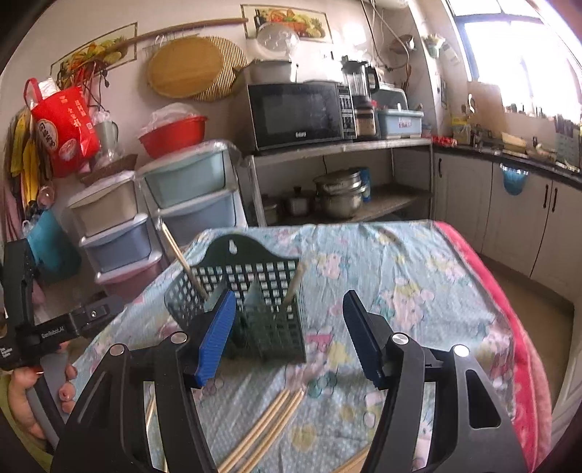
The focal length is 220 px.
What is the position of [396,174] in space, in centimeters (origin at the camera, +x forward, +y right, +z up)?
(148.5, 80.1, 48.7)

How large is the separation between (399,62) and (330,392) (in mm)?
1941

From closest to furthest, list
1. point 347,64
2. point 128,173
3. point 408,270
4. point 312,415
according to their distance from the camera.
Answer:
point 312,415 → point 408,270 → point 128,173 → point 347,64

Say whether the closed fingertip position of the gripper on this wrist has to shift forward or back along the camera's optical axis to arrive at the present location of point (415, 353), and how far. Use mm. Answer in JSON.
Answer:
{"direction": "back", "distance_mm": 65}

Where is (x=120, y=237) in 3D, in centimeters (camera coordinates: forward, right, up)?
(65.0, -61.6, 0.7)

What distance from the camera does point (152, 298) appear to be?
1.421 ft

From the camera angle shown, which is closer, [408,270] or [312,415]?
[312,415]

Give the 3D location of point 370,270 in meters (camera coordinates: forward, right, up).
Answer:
(0.419, 0.161, -0.062)

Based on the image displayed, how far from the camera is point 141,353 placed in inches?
2.61

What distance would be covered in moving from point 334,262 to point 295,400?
30.2cm

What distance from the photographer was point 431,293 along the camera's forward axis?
1.060 ft

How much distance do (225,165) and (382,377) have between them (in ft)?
2.678

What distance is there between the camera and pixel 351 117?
33.75 inches

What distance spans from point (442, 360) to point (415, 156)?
5.147ft

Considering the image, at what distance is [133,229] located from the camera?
66.7 centimetres

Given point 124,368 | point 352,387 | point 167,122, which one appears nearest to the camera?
point 124,368

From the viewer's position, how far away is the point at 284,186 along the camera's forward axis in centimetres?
119.5

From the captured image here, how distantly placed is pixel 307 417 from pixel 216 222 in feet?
2.333

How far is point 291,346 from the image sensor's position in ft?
0.841

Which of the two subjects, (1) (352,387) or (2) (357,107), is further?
(2) (357,107)

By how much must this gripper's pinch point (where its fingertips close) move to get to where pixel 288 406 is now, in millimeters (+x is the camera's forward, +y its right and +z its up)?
(75, -1, -155)

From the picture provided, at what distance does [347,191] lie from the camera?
94.2 cm

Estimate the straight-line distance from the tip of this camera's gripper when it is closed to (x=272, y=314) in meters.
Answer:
0.116

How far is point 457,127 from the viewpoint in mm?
1214

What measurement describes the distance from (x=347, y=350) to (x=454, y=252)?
350mm

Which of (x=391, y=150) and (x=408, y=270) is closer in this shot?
(x=408, y=270)

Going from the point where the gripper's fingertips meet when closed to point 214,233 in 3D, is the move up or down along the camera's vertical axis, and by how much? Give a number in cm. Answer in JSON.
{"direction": "up", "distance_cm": 5.7}
